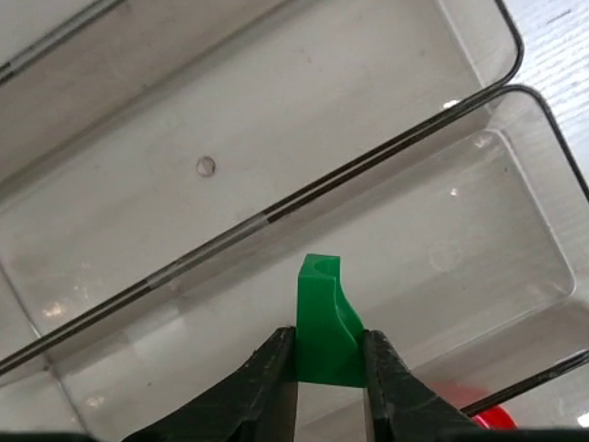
Input: Along whichever side is longest, how long is the green brick?
Output: Approx. 0.034 m.
Input: In the real world, how wide is the green brick?
Output: Approx. 0.017 m.
